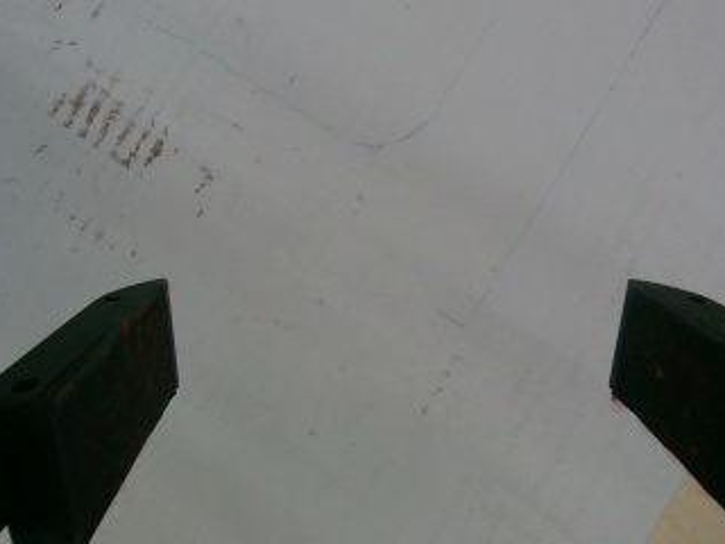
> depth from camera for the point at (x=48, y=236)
27.9 cm
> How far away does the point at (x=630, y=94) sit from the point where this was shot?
27.5 cm
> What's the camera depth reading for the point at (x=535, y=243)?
26.5 cm
